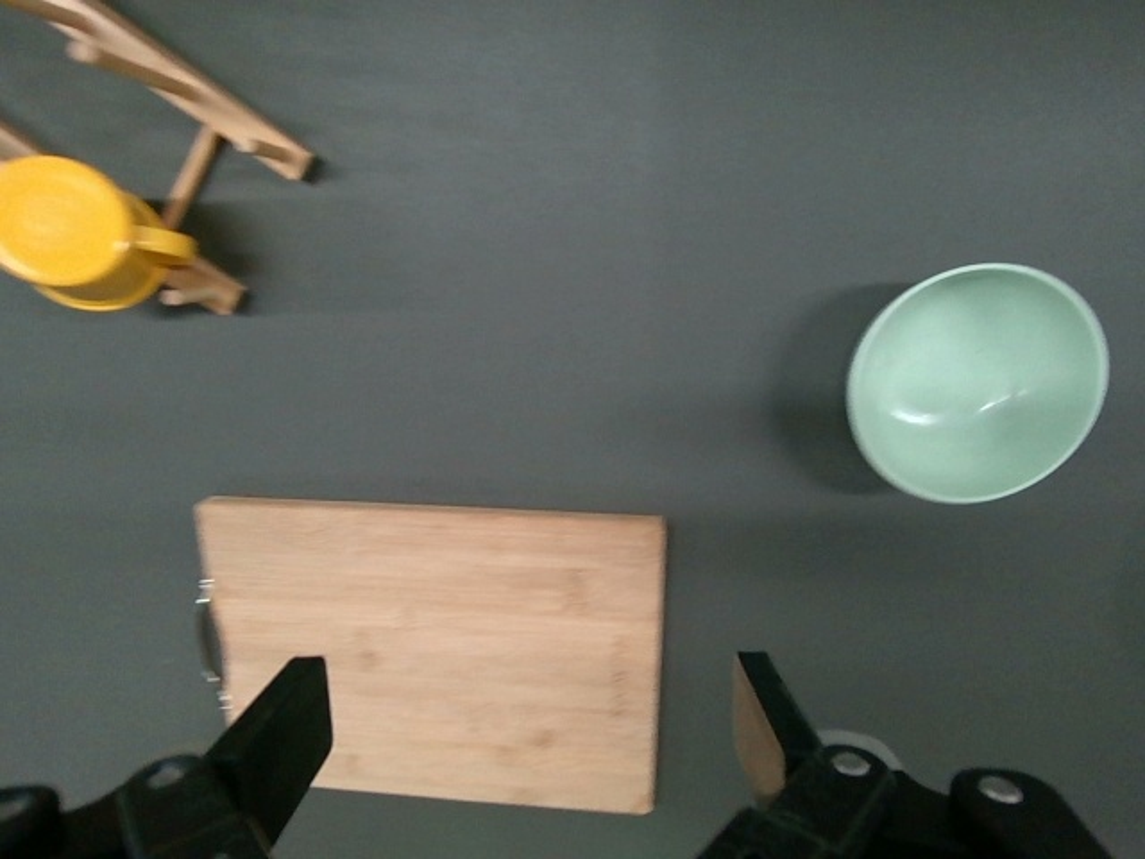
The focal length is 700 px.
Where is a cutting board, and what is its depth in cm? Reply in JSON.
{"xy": [487, 639], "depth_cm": 49.5}
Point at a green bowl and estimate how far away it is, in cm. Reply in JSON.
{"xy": [979, 374], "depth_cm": 41.8}
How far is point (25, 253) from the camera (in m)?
0.350
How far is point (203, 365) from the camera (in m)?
0.475
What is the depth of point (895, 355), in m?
0.422
